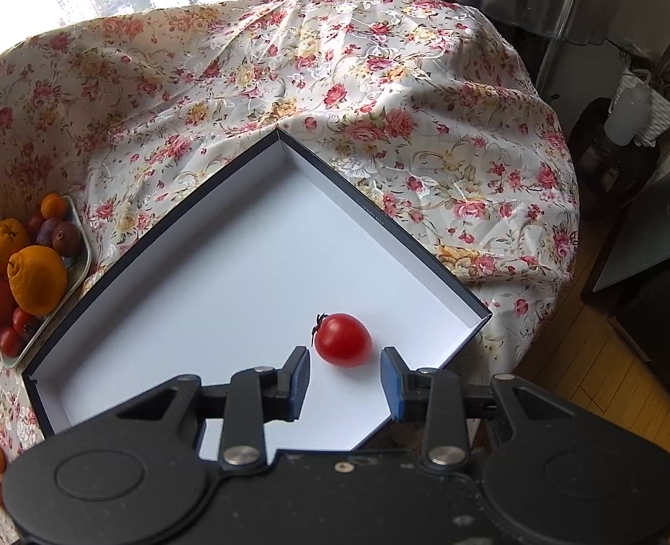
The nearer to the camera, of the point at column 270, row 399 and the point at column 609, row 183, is the point at column 270, row 399.
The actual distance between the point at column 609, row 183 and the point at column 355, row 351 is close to 0.678m.
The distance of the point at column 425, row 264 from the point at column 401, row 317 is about 0.043m.
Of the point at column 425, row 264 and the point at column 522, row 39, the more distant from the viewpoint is the point at column 522, row 39.
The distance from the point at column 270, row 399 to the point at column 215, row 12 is 0.533m.
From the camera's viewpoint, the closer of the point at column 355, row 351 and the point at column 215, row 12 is the point at column 355, row 351.
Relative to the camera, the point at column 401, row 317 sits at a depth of 0.243m.
